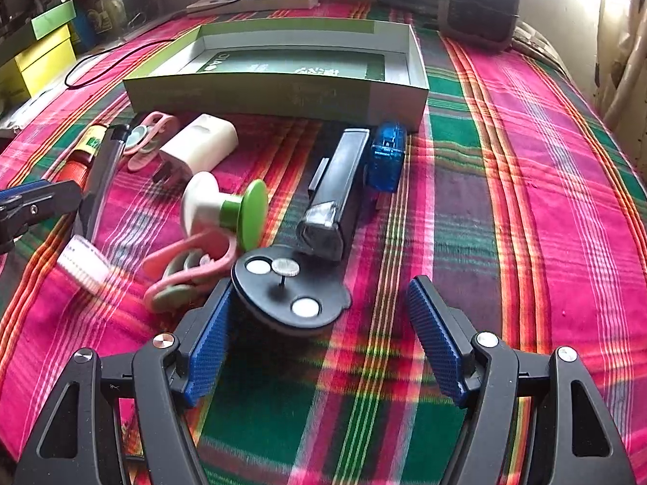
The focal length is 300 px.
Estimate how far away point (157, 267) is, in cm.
11.3
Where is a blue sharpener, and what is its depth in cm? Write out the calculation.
Pixel: (386, 158)
Opposite edges: (369, 153), (403, 161)
Size in the image = sqrt((403 - 369)^2 + (161 - 153)^2) = 35 px
Physical size ≈ 1.6 cm
Distance = focal length * physical size / size in the image = 300 * 1.6 / 35 = 13.7 cm
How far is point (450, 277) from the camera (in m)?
0.126
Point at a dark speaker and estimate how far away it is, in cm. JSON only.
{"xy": [481, 3], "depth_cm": 29.3}
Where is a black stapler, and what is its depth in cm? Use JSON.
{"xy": [335, 195], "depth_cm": 12.4}
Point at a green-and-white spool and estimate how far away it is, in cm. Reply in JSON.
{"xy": [226, 209], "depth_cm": 12.2}
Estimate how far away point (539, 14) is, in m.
0.387
